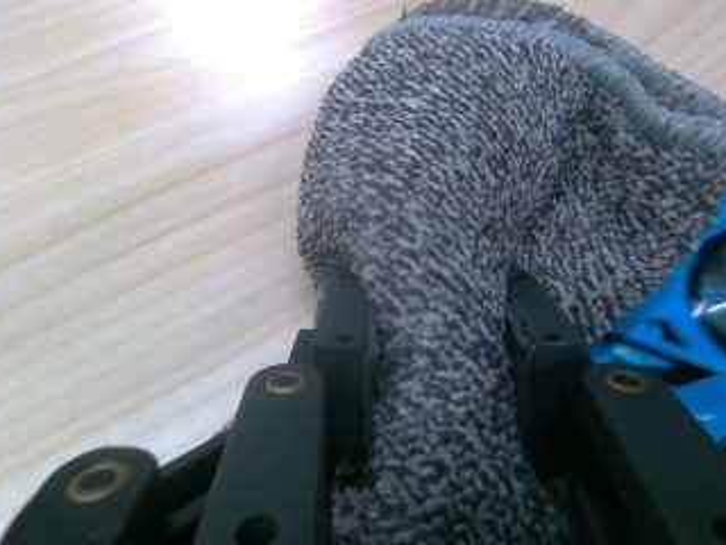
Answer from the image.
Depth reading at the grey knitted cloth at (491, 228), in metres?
0.090
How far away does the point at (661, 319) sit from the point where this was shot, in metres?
0.098
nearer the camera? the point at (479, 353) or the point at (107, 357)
point at (479, 353)
